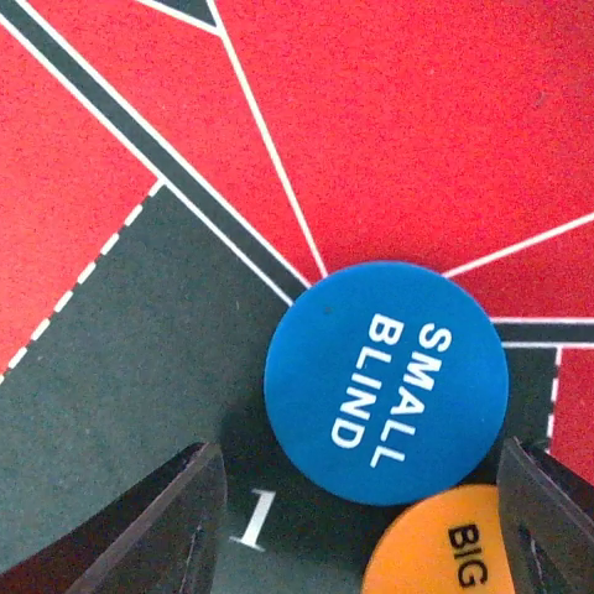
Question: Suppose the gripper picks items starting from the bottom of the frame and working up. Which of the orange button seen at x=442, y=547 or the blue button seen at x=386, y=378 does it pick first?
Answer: the orange button

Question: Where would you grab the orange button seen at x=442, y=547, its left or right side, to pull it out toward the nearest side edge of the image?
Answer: right

